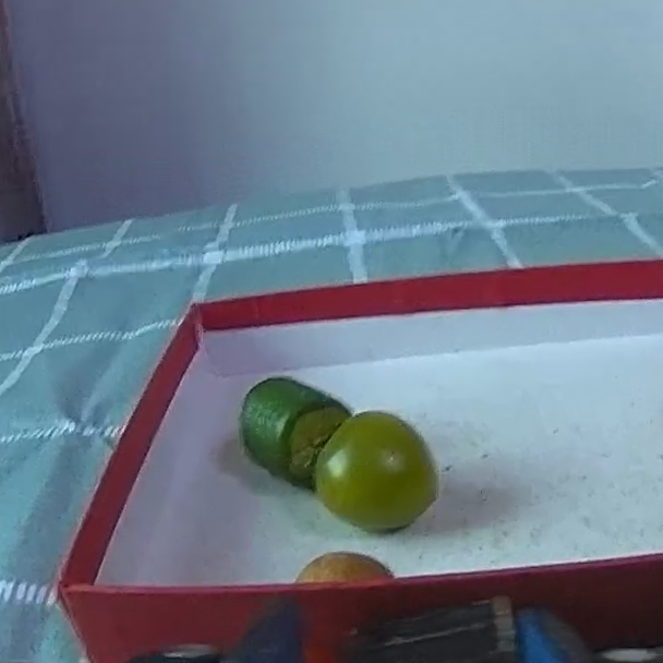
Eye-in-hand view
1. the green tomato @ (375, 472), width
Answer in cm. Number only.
3.4
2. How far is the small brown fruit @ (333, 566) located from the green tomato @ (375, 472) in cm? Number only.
4.8
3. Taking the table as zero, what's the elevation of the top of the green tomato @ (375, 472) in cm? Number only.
3.3
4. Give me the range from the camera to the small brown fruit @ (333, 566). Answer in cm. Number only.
18.6
